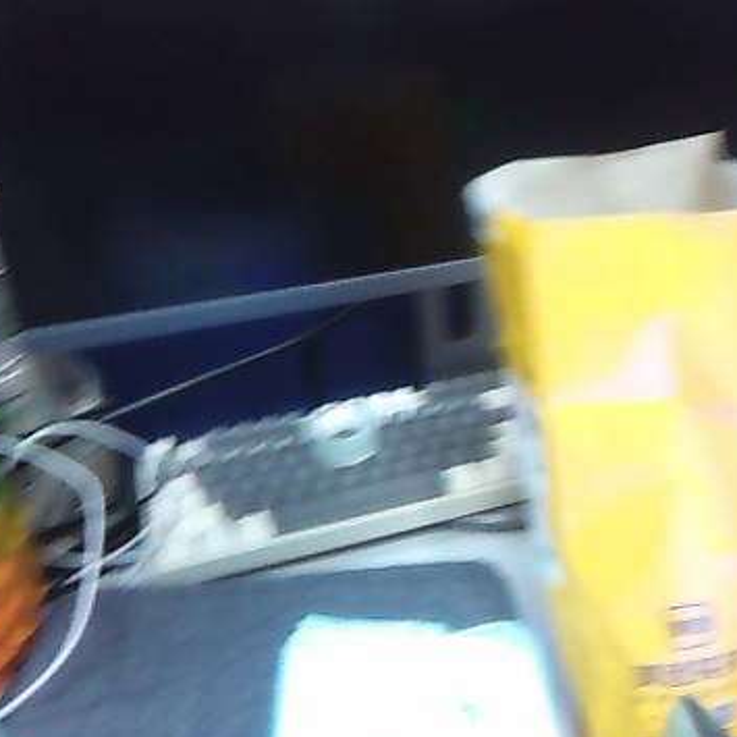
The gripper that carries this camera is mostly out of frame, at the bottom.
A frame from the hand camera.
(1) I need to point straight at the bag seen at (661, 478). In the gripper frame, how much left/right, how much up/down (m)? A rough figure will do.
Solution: Right: 0.10 meters and down: 0.14 meters.
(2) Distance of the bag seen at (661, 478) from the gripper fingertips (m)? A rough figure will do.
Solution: Roughly 0.27 meters.
